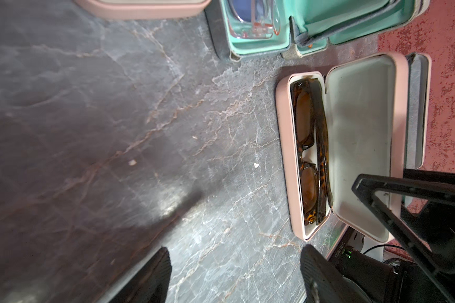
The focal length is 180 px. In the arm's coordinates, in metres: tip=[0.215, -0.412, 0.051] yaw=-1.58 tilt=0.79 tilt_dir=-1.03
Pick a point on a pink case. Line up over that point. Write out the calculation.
Pink case: pixel (112, 11)
Going straight down, the gripper lands at: (200, 227)
Error right in the image ≈ -0.046 m
Error up in the image ≈ 0.111 m
Image right, in the arm's axes = (cos(yaw), sin(yaw)) = (cos(-1.58), sin(-1.58)) = (-0.009, -1.000)
Image up, in the arm's axes = (-sin(yaw), cos(yaw)) = (1.000, -0.009)
Move = error right * image right + error up * image up = -0.046 * (-0.009, -1.000) + 0.111 * (1.000, -0.009) = (0.111, 0.045) m
New position = tip + move = (0.215, -0.412) + (0.111, 0.045) = (0.326, -0.367) m
Length of the move = sqrt(0.111^2 + 0.045^2) = 0.120 m
Lined up before the move (within 0.02 m)? 0.120 >= 0.02, so no
